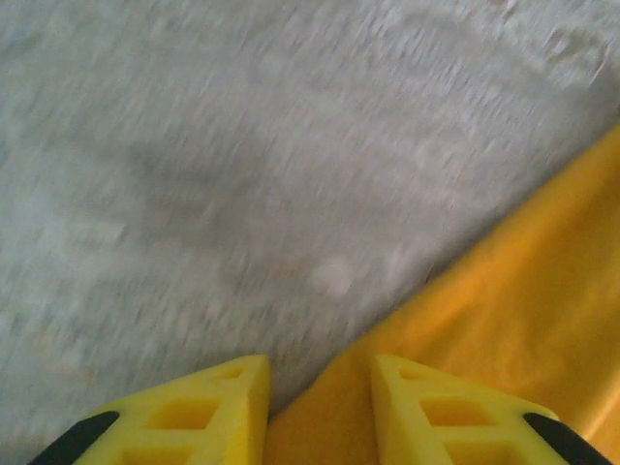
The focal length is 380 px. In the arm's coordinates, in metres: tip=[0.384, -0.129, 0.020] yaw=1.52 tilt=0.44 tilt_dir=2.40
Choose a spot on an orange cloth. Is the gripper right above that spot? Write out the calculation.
Orange cloth: at (521, 320)
Going straight down, the gripper lands at: (317, 372)
Error right in the image ≈ 0.059 m
Error up in the image ≈ 0.009 m
Image right, in the arm's axes = (cos(yaw), sin(yaw)) = (cos(1.52), sin(1.52)) = (0.051, 0.999)
Image up, in the arm's axes = (-sin(yaw), cos(yaw)) = (-0.999, 0.051)
Move = error right · image right + error up · image up = 0.059 · (0.051, 0.999) + 0.009 · (-0.999, 0.051) = (-0.006, 0.059) m
Goal = tip + move = (0.384, -0.129) + (-0.006, 0.059) = (0.378, -0.070) m
Distance to move = √((-0.006)² + 0.059²) = 0.059 m
Lined up (within 0.02 m)? 0.059 ≥ 0.02, so no
